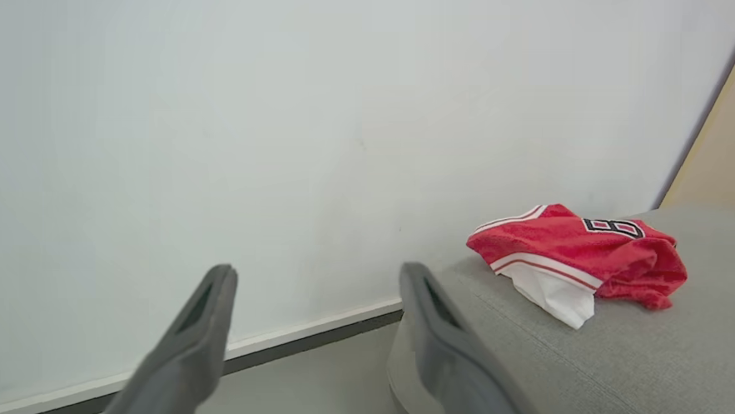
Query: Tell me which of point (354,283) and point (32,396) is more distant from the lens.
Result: point (354,283)
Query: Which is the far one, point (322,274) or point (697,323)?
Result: point (322,274)
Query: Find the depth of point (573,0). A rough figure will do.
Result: 829 mm
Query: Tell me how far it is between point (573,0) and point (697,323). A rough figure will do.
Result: 613 mm
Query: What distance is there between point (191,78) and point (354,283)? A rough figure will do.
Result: 499 mm
